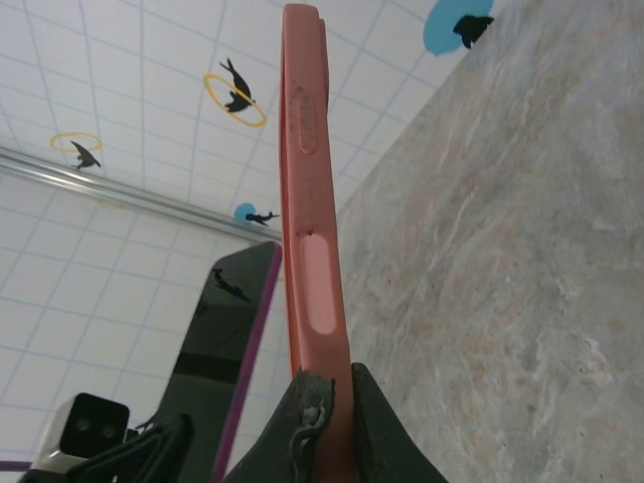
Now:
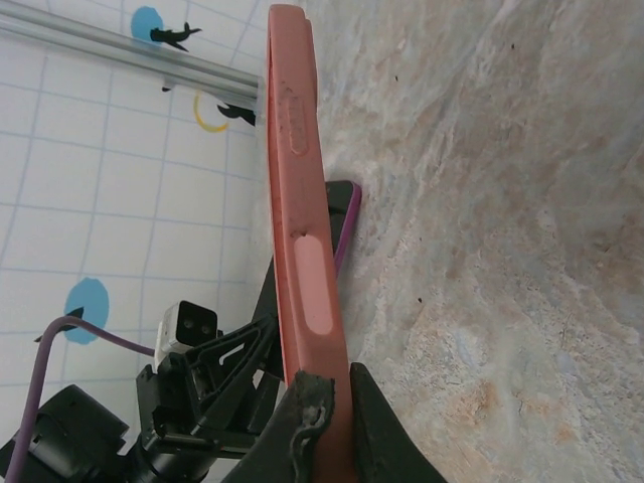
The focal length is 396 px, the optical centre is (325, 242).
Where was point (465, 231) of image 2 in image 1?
[410, 375]
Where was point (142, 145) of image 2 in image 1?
hidden
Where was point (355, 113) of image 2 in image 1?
[369, 294]
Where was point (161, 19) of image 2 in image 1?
[255, 209]
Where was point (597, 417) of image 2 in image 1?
[446, 468]
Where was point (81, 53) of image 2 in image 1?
[200, 227]
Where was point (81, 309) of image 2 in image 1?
hidden
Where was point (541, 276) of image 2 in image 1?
[434, 401]
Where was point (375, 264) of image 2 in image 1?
hidden
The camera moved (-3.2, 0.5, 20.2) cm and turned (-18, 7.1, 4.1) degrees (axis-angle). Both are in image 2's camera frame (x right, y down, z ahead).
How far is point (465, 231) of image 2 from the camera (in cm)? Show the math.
Same point in image 1: (410, 375)
Lens distortion: small
With the camera's turn undone = (410, 375) rotated by (18, -7.1, -4.1) degrees = (361, 240)
Parallax in x = 361 - 465 = -104 px
Pixels from centre = 361 - 325 = 36 px
Depth = (focal length * move right - pixels from centre * move ahead) / parallax = (396 * (-3.2) - 36 * 20.2) / (-104) = (-1267.2 - 727.2) / (-104) = -1994.4 / (-104) = 19.2 cm
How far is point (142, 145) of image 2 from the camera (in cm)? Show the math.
Same point in image 1: hidden, so can't triangulate
Estimated depth ~ 57.7 cm
